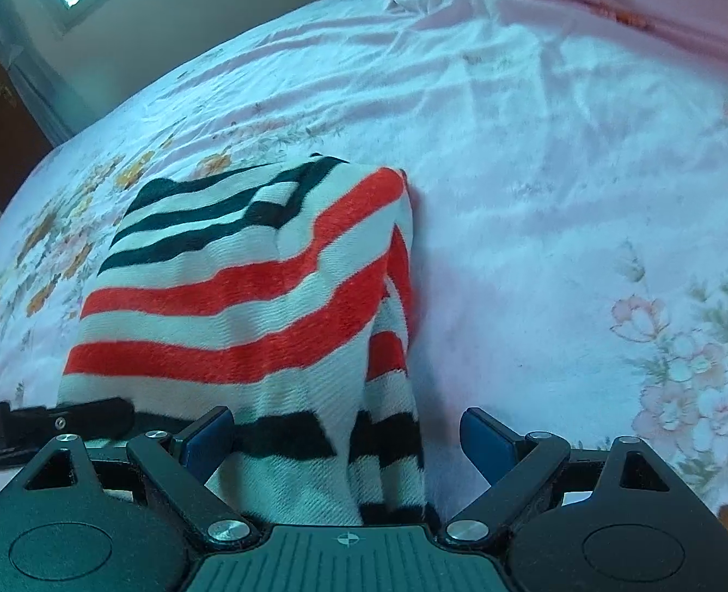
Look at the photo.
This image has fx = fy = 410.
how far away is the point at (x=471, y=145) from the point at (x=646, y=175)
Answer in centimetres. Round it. 12 cm.
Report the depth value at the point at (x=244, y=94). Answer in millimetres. 478 mm.
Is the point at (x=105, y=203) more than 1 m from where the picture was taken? No.
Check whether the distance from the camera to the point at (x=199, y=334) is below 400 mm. Yes.
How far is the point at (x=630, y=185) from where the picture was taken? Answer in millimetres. 201 mm.
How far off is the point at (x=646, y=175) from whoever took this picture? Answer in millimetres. 201 mm.
